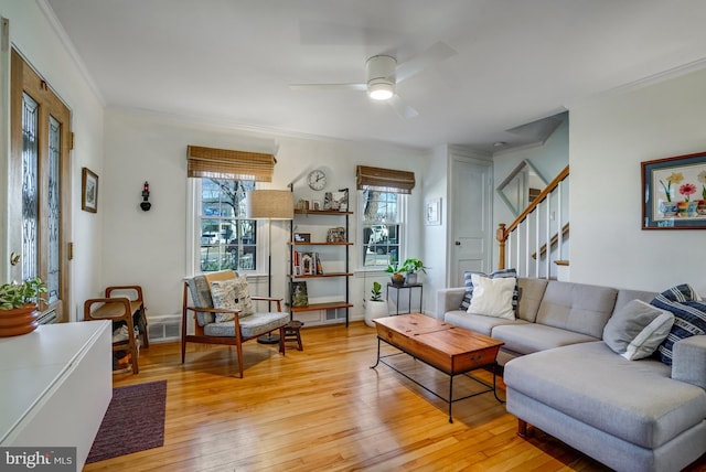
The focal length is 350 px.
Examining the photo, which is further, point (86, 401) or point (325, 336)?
point (325, 336)

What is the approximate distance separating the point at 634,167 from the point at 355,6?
2.70 meters

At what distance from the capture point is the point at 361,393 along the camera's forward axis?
272 cm

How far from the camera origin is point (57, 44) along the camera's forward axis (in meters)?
2.34

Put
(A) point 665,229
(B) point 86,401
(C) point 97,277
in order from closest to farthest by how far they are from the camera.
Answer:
(B) point 86,401, (A) point 665,229, (C) point 97,277

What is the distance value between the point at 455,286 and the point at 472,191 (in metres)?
1.44

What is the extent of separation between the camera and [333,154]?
188 inches

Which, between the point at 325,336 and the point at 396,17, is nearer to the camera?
the point at 396,17

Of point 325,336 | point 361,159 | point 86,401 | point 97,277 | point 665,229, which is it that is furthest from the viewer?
point 361,159

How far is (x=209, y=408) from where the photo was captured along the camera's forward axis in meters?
2.47

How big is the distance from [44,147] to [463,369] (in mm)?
3103

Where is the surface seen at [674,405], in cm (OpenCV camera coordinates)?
(150, 79, 163)

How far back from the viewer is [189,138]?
156 inches

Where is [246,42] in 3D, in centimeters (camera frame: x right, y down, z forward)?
(-73, -132, 238)

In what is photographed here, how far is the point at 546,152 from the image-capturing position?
188 inches

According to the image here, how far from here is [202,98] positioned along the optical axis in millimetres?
3393

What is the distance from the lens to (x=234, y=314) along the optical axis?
10.1 ft

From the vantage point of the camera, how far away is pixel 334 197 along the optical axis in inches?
184

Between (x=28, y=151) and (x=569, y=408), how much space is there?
334 centimetres

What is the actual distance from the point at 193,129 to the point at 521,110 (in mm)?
3588

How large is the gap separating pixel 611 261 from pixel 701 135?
116 cm

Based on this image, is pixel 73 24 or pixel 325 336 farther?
pixel 325 336

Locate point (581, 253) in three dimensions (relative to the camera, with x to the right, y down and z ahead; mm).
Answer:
(2194, 164, 3350)
